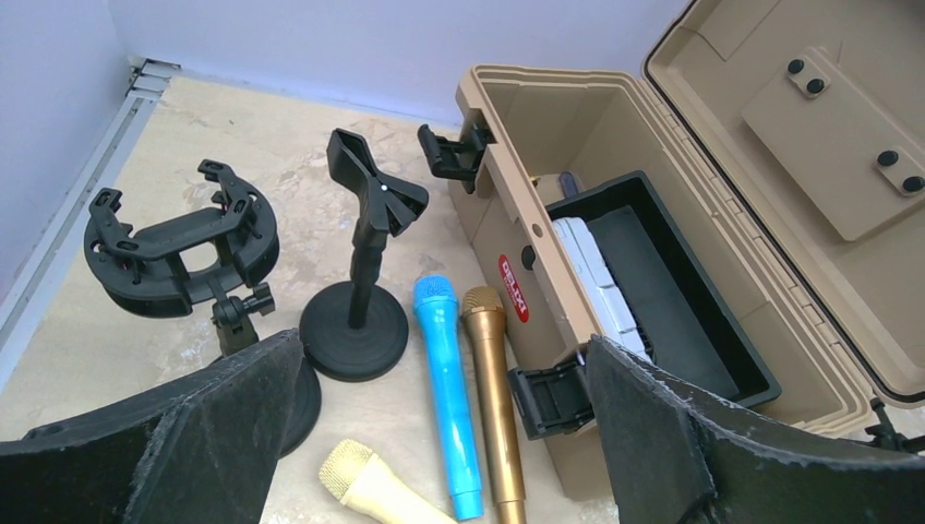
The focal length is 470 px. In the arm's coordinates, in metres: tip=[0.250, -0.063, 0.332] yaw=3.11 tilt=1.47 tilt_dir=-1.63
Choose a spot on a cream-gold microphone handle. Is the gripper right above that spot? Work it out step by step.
Cream-gold microphone handle: at (380, 497)
Going straight down, the gripper lands at: (369, 499)
Offset right in the picture ≈ 0.008 m
Offset up in the picture ≈ 0.002 m
Picture right, in the arm's axes = (cos(yaw), sin(yaw)) = (cos(3.11), sin(3.11)) = (-1.000, 0.032)
Picture up, in the arm's axes = (-sin(yaw), cos(yaw)) = (-0.032, -1.000)
Move = offset right · picture right + offset up · picture up = 0.008 · (-1.000, 0.032) + 0.002 · (-0.032, -1.000) = (-0.008, -0.002) m
New position = tip + move = (0.250, -0.063) + (-0.008, -0.002) = (0.242, -0.065) m
Length of the move = √((-0.008)² + (-0.002)²) = 0.008 m
Lined up (within 0.02 m)? 0.008 < 0.02, so yes
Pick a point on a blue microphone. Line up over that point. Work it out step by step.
Blue microphone: at (434, 297)
Going straight down, the gripper lands at: (369, 499)
Offset right in the picture ≈ 0.043 m
Offset up in the picture ≈ 0.189 m
Picture right, in the arm's axes = (cos(yaw), sin(yaw)) = (cos(3.11), sin(3.11)) = (-1.000, 0.032)
Picture up, in the arm's axes = (-sin(yaw), cos(yaw)) = (-0.032, -1.000)
Move = offset right · picture right + offset up · picture up = 0.043 · (-1.000, 0.032) + 0.189 · (-0.032, -1.000) = (-0.049, -0.188) m
New position = tip + move = (0.250, -0.063) + (-0.049, -0.188) = (0.201, -0.251) m
Length of the move = √((-0.049)² + (-0.188)²) = 0.194 m
Lined up to begin with (within 0.02 m)? 0.194 ≥ 0.02, so no
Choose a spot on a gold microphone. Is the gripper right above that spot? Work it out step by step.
Gold microphone: at (483, 311)
Going straight down, the gripper lands at: (369, 499)
Offset right in the picture ≈ 0.096 m
Offset up in the picture ≈ 0.183 m
Picture right, in the arm's axes = (cos(yaw), sin(yaw)) = (cos(3.11), sin(3.11)) = (-1.000, 0.032)
Picture up, in the arm's axes = (-sin(yaw), cos(yaw)) = (-0.032, -1.000)
Move = offset right · picture right + offset up · picture up = 0.096 · (-1.000, 0.032) + 0.183 · (-0.032, -1.000) = (-0.102, -0.180) m
New position = tip + move = (0.250, -0.063) + (-0.102, -0.180) = (0.148, -0.243) m
Length of the move = √((-0.102)² + (-0.180)²) = 0.207 m
Lined up (within 0.02 m)? 0.207 ≥ 0.02, so no
